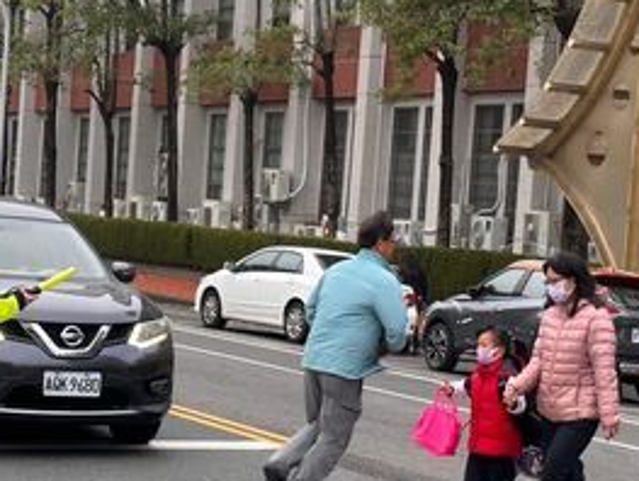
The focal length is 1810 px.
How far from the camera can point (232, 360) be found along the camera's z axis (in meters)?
22.9

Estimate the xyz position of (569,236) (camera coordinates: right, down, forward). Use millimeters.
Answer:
(4411, -68, 31718)

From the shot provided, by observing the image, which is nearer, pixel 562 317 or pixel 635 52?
pixel 562 317

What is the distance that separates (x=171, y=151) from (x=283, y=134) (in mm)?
3531

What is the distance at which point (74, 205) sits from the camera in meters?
64.5

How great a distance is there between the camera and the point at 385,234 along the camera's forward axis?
10.8m

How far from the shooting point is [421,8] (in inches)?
1231

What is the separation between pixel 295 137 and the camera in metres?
48.8

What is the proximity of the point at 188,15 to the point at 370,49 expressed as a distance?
21.3ft

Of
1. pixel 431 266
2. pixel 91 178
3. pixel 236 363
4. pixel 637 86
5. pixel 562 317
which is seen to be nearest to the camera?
pixel 562 317

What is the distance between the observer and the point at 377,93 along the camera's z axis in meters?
41.6

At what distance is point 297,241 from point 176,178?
36.2 ft

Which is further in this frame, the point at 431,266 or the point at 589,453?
the point at 431,266

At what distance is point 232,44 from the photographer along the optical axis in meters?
45.6

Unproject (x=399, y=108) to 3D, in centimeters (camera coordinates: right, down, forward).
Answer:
(198, -326, 4463)

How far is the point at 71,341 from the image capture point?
12.7m

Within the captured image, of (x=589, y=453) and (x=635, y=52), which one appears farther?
(x=635, y=52)

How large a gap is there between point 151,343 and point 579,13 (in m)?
17.3

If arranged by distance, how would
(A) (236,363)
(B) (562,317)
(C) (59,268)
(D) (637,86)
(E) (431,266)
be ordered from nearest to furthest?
(B) (562,317) → (C) (59,268) → (A) (236,363) → (D) (637,86) → (E) (431,266)

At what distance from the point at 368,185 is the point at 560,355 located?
35287 mm

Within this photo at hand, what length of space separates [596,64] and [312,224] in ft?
68.0

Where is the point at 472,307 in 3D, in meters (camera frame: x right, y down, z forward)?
(2.06, 0.90, 24.31)

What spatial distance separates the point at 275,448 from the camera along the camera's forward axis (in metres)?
14.2
